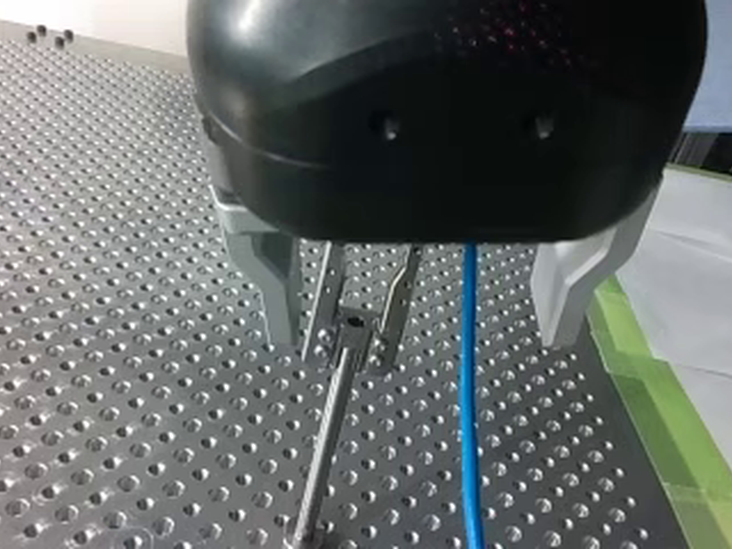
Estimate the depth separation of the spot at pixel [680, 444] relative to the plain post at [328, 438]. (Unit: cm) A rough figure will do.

15 centimeters

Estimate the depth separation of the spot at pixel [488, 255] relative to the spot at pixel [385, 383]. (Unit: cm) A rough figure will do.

16 centimeters

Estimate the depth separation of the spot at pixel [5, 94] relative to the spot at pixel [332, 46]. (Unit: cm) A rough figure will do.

56 centimeters

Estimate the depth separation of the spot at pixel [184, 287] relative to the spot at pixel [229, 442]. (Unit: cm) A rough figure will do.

10 centimeters

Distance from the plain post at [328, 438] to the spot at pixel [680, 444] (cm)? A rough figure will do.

25 centimeters

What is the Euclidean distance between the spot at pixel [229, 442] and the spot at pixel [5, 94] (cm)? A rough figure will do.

46 centimeters

